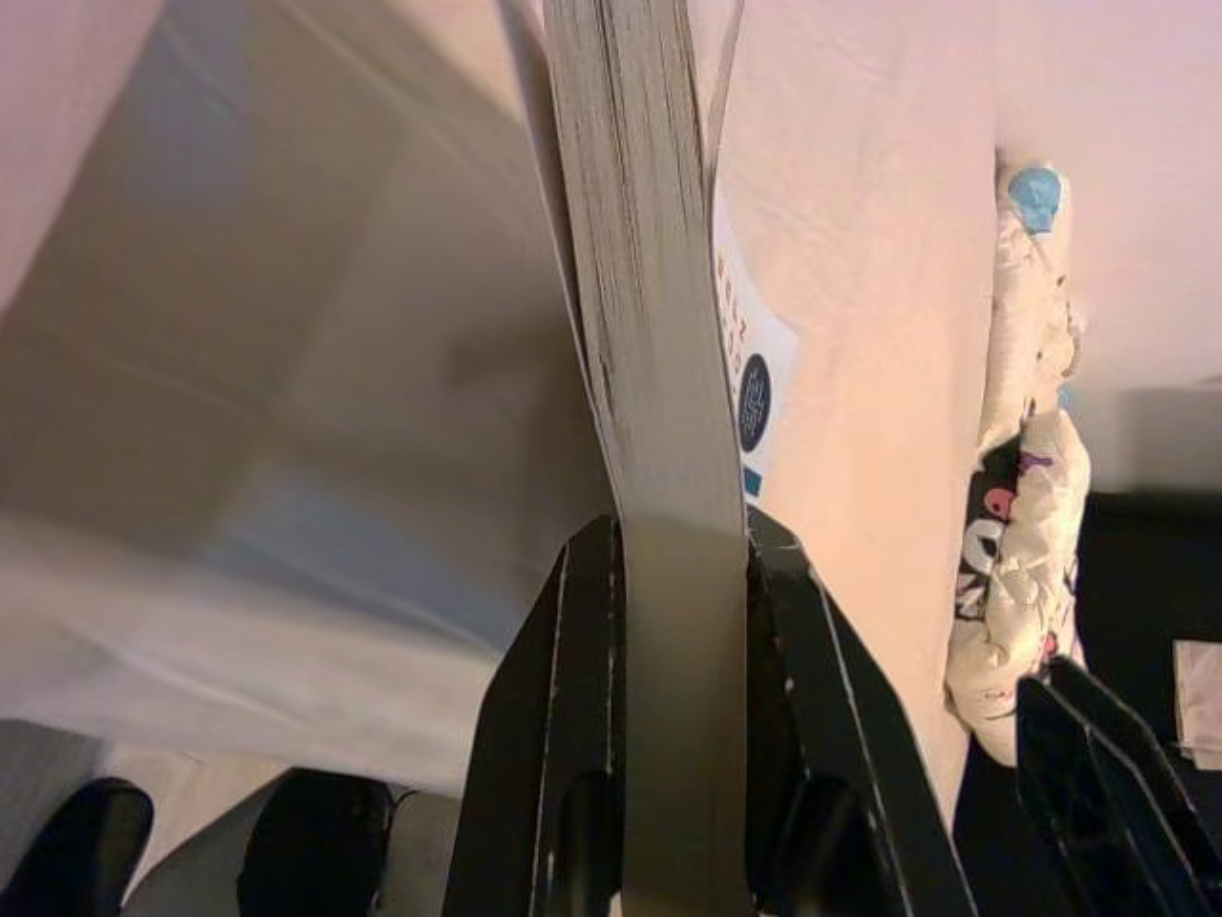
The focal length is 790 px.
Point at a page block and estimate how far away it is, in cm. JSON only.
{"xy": [659, 442], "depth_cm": 8.3}
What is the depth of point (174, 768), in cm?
65.1
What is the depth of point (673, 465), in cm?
8.3
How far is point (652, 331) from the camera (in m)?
0.08
